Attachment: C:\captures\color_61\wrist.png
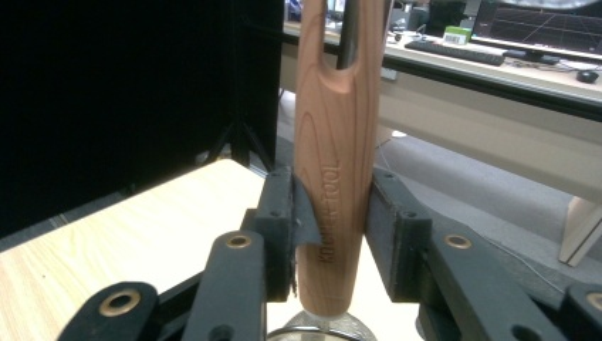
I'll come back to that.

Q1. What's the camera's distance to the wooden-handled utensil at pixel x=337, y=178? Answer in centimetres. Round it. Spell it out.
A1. nine centimetres

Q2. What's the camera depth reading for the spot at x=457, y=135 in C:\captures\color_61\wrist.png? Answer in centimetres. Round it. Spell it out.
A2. one hundred fifty-one centimetres

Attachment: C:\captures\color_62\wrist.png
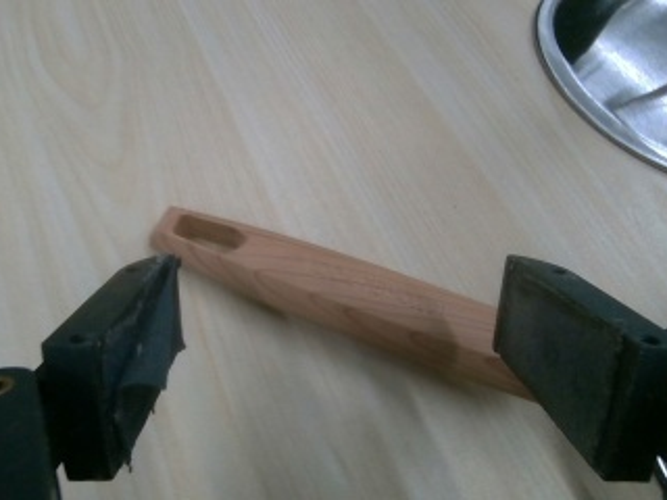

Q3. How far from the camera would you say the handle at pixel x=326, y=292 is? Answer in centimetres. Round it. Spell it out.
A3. thirteen centimetres

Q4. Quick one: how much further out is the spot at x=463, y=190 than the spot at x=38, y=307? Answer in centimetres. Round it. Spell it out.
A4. five centimetres

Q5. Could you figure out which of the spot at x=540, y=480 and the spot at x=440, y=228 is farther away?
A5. the spot at x=440, y=228

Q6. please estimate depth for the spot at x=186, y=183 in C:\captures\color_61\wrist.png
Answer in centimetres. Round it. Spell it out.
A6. sixty-three centimetres

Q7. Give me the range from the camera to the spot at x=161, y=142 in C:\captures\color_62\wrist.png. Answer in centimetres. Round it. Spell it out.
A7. sixteen centimetres

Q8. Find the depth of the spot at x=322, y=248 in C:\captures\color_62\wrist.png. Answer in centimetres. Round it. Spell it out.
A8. fourteen centimetres

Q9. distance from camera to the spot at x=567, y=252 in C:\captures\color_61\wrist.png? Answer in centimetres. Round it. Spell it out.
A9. one hundred forty-three centimetres

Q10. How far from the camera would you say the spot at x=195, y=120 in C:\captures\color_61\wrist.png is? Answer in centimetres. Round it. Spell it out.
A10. one hundred twenty-eight centimetres

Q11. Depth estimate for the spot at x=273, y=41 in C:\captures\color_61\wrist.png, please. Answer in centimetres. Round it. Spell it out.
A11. one hundred thirty-six centimetres

